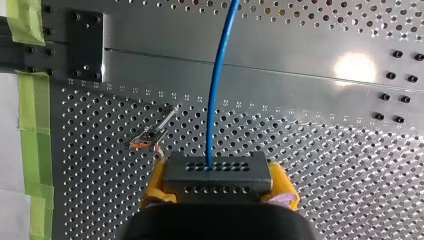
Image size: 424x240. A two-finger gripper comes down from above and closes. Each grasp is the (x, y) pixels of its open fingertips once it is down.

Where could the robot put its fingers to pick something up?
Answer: [[147, 152], [149, 126]]

